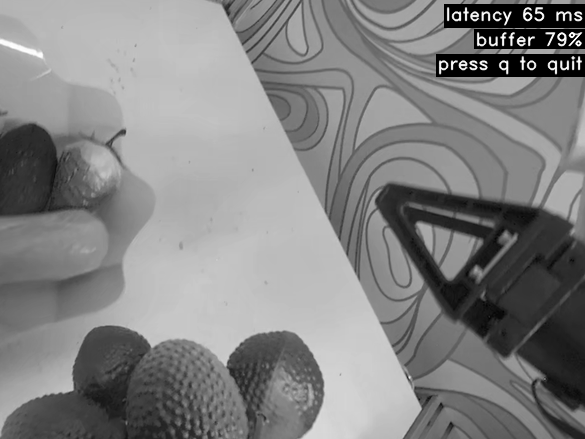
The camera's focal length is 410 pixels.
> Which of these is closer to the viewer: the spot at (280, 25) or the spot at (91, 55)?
The spot at (91, 55).
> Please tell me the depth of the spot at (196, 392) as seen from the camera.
Approx. 86 mm.
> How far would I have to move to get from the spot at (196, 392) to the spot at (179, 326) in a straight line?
Approx. 322 mm.
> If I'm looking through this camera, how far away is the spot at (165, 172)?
Approx. 467 mm.
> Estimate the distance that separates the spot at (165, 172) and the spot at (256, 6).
Approx. 472 mm.
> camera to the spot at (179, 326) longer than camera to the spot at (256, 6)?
Nope.
